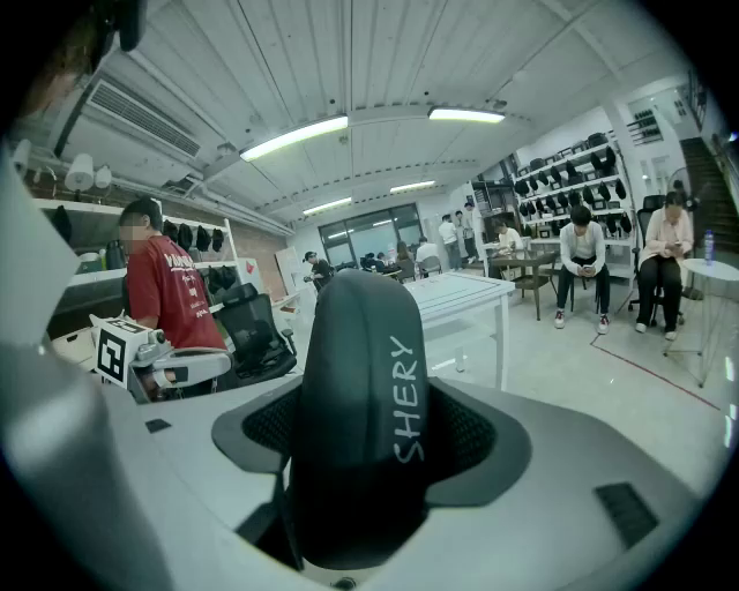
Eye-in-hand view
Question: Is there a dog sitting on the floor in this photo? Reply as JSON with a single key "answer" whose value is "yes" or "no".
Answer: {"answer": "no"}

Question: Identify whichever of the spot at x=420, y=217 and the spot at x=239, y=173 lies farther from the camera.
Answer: The spot at x=420, y=217.

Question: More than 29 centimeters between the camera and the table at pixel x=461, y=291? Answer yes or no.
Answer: Yes.

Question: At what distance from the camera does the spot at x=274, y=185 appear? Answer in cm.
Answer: About 274 centimeters.

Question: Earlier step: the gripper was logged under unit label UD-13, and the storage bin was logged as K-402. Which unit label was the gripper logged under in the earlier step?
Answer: Unit label UD-13

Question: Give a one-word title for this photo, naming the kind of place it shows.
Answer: Workshop

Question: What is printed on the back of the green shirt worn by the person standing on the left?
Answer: The shirt is red rather than green, and it has white lettering on the back.

